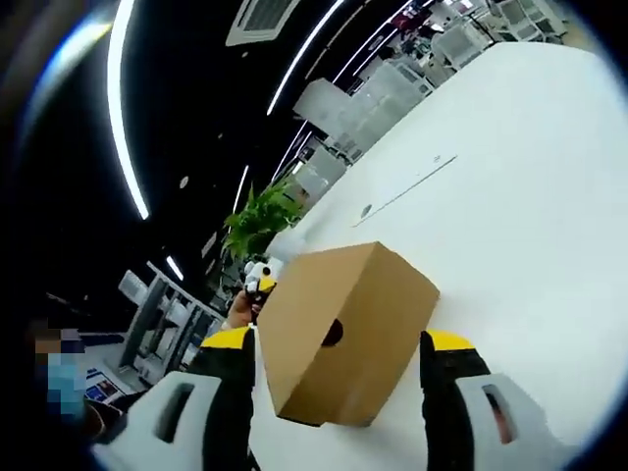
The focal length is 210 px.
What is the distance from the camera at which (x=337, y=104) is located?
4411mm

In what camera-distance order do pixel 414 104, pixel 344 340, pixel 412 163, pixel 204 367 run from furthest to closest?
pixel 414 104 → pixel 412 163 → pixel 344 340 → pixel 204 367

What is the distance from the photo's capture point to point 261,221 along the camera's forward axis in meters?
0.758

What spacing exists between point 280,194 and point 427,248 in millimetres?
650

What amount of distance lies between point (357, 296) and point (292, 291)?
14.9 centimetres

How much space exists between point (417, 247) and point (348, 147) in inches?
133.75

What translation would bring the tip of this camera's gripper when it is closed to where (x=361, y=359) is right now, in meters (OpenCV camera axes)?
(0.014, 0.036, 0.007)

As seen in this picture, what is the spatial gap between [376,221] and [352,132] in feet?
2.608

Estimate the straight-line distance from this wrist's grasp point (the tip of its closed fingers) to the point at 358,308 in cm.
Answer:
1.6

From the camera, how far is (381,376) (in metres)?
0.140

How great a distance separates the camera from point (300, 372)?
4.85 inches

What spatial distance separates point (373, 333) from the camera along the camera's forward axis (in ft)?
0.459

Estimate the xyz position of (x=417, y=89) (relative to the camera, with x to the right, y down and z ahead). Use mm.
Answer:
(400, -663, 683)

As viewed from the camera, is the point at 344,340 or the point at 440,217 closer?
the point at 344,340

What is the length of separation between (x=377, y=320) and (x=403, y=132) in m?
0.676

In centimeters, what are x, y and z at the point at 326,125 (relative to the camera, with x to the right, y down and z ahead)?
(-4.8, -284.7, 465.7)

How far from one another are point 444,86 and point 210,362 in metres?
0.898

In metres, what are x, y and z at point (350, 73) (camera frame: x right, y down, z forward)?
(0.588, -4.289, 4.080)

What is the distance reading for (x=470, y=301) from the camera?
0.142 metres

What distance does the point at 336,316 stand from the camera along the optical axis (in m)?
0.134

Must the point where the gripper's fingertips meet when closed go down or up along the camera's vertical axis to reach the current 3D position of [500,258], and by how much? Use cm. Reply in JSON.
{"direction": "up", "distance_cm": 3.7}

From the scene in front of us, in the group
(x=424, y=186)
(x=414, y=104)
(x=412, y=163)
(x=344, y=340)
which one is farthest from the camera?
(x=414, y=104)

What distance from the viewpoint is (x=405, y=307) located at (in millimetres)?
153

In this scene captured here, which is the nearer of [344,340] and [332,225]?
[344,340]

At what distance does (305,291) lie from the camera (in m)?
0.223

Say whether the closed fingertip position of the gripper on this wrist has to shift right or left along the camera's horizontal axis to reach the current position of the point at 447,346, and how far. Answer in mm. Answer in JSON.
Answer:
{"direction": "right", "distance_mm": 47}

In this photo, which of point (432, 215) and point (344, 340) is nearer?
point (344, 340)
